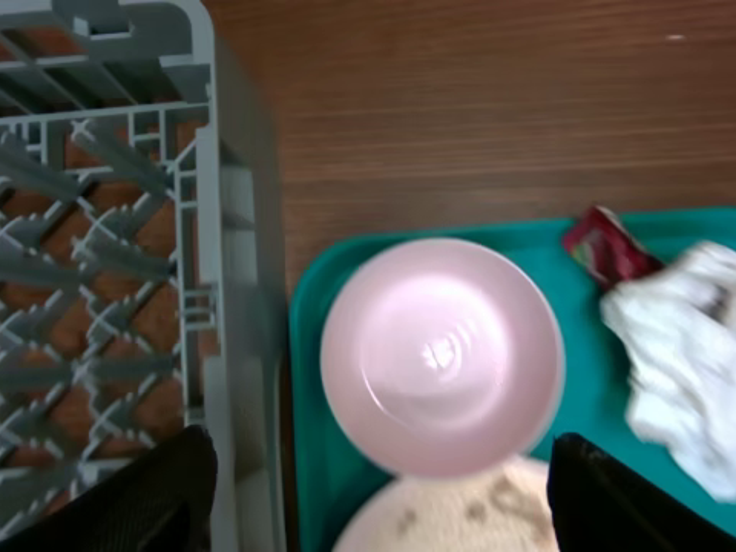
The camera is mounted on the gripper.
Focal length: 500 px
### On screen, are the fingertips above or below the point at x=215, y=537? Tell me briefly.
The fingertips appear above the point at x=215, y=537 in the photo.

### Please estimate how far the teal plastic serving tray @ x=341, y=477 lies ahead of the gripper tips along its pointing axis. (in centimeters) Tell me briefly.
13.4 cm more.

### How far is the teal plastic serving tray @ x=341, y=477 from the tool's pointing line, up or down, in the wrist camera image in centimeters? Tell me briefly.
Jog 15.6 cm down.

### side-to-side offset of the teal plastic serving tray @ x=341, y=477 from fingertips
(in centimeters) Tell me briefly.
Best guess: 2.4 cm left.

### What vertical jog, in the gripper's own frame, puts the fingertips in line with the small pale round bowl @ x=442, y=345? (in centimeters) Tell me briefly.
You'd move 7.9 cm down.

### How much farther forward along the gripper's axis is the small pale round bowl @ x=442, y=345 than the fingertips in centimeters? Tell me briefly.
Something like 15.4 cm.

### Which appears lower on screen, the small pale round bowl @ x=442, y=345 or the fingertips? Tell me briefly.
In the frame, the fingertips appear lower than the small pale round bowl @ x=442, y=345.

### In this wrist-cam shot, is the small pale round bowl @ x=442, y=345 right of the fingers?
yes

